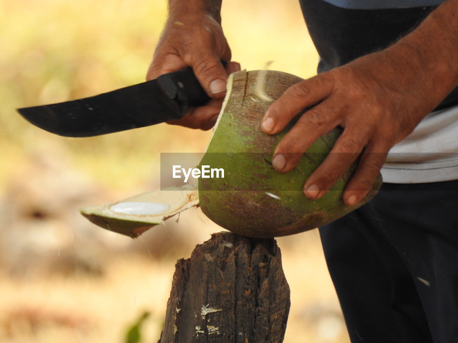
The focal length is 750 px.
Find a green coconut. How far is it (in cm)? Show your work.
Position in the image: (243, 175)
Edge pixels: (92, 221), (337, 137)
Apparent size = sqrt((337 - 92)**2 + (221 - 137)**2) = 259 px
Real size ~ 23.6 cm
Distance = focal length * real size / apparent size = 750 * 23.6 / 259 = 68.3 cm
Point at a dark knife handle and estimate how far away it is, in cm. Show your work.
Position in the image: (183, 88)
Edge pixels: (157, 78), (209, 99)
Apparent size = sqrt((209 - 157)**2 + (99 - 78)**2) = 56 px
Real size ~ 5.6 cm
Distance = focal length * real size / apparent size = 750 * 5.6 / 56 = 75.0 cm
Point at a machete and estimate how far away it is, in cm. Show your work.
Position in the image: (122, 107)
Edge pixels: (32, 123), (226, 63)
Apparent size = sqrt((226 - 32)**2 + (123 - 63)**2) = 203 px
Real size ~ 20.3 cm
Distance = focal length * real size / apparent size = 750 * 20.3 / 203 = 75.0 cm
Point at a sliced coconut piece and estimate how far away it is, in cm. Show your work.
Position in the image: (141, 210)
Edge pixels: (92, 222), (198, 197)
Apparent size = sqrt((198 - 92)**2 + (222 - 197)**2) = 109 px
Real size ~ 11.2 cm
Distance = focal length * real size / apparent size = 750 * 11.2 / 109 = 77.1 cm
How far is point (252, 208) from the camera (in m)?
0.673
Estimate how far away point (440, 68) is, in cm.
65.5
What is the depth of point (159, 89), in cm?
73.5
